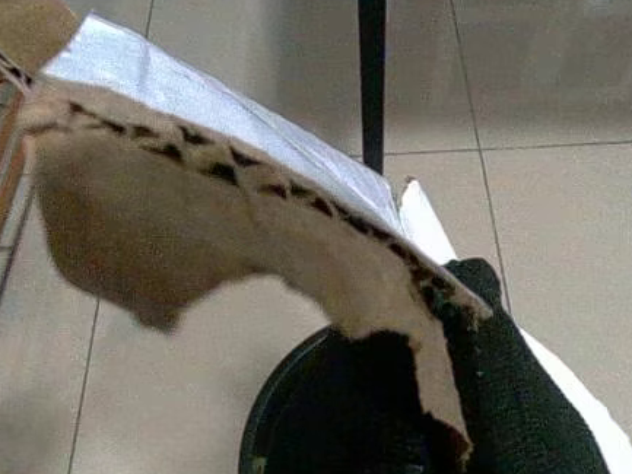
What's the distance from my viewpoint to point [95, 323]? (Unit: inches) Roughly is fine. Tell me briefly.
In camera coordinates, point [95, 323] has a depth of 32 inches.

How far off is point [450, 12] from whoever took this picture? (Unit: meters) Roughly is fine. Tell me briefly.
Looking through the camera, point [450, 12] is about 1.04 meters away.

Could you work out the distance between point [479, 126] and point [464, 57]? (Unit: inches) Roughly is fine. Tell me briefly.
The distance of point [479, 126] from point [464, 57] is about 6 inches.

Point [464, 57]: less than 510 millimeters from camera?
No.

